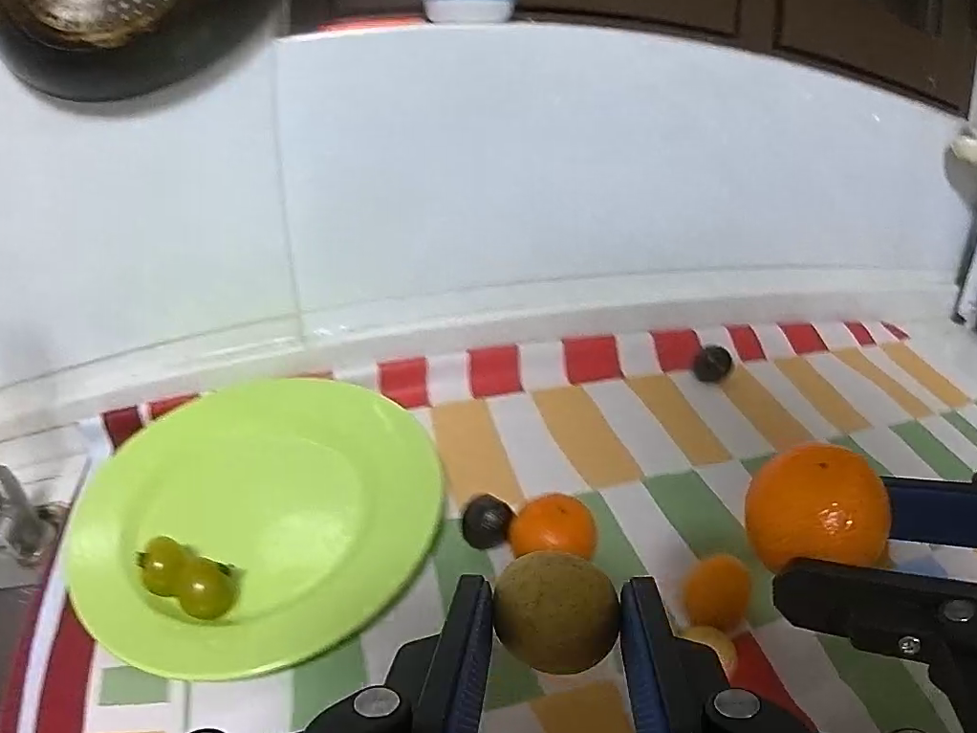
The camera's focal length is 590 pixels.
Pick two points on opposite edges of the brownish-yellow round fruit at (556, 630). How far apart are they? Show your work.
Real span ~ 2.6 cm
Endpoints: (556, 551), (556, 674)
Span in the image = 674 - 551 = 123 px
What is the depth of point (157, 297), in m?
0.31
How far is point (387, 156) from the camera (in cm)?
32.5
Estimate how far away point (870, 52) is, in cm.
44.3
